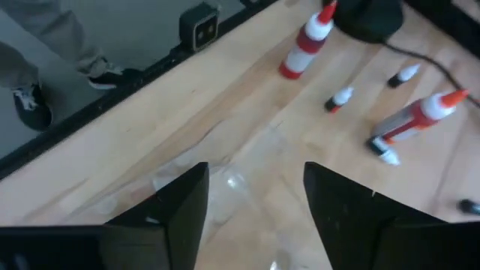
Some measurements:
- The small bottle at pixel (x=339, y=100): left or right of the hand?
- Right
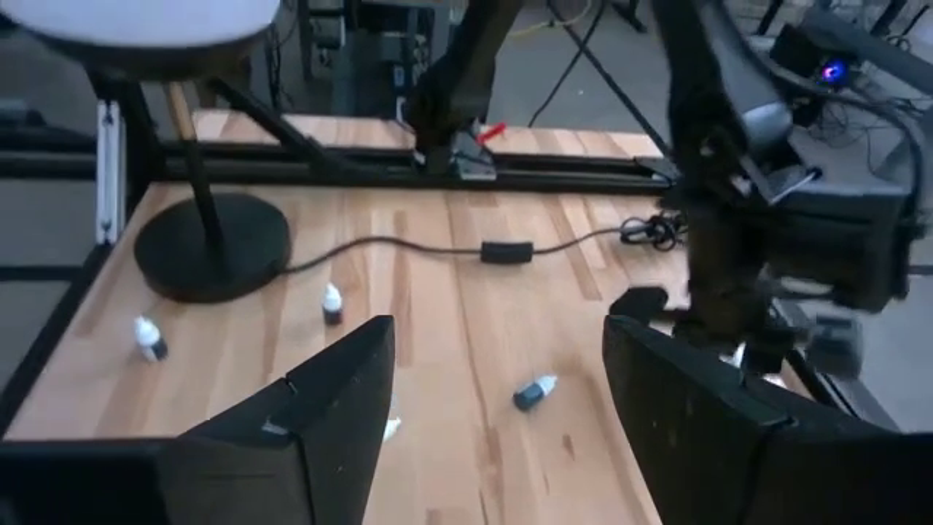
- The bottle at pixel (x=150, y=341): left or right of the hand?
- Left
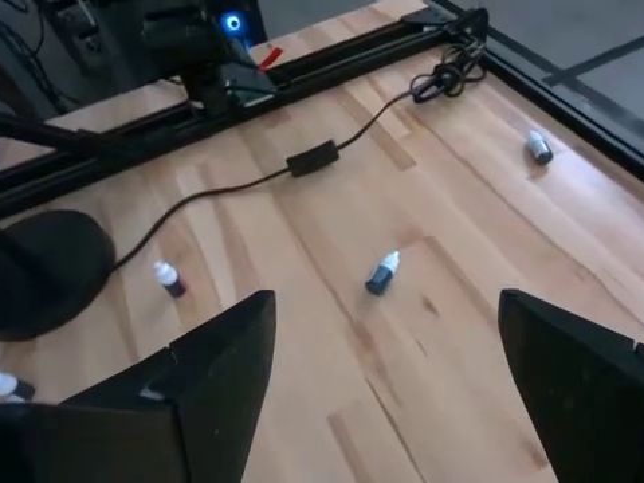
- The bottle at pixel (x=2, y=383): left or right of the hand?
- Left
